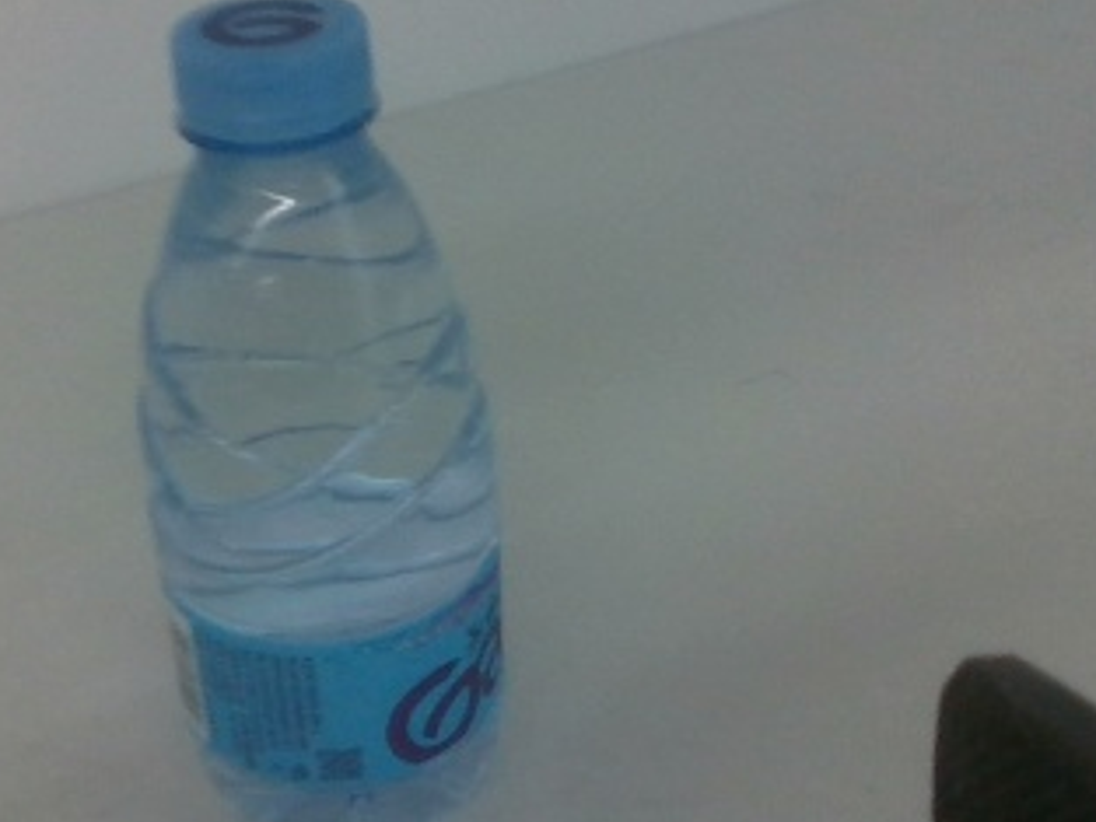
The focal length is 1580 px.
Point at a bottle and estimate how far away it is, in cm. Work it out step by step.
Pixel: (323, 631)
Edge pixels: (146, 442), (483, 403)
Size in the image = √((483 - 146)² + (442 - 403)²) = 339 px
Physical size ≈ 6.1 cm
Depth = focal length · physical size / size in the image = 1580 · 6.1 / 339 = 28.4 cm
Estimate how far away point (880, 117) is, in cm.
61.3
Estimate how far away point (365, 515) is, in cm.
26.9
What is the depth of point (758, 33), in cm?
68.4
